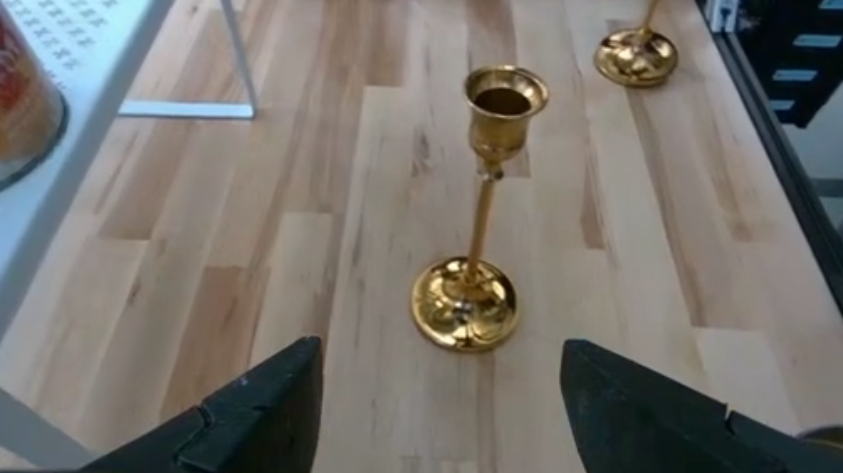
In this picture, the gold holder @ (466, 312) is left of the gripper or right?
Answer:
Right.
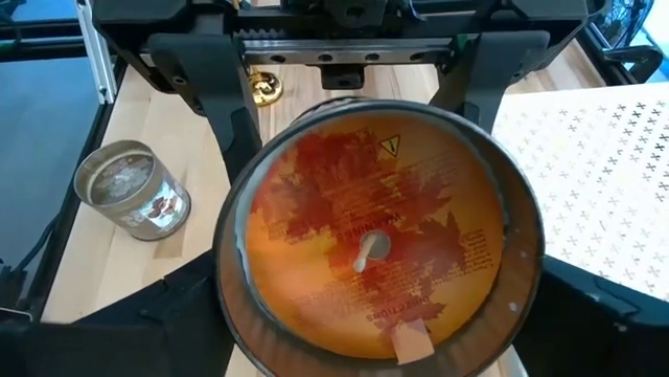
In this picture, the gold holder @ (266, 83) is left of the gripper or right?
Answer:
Left.
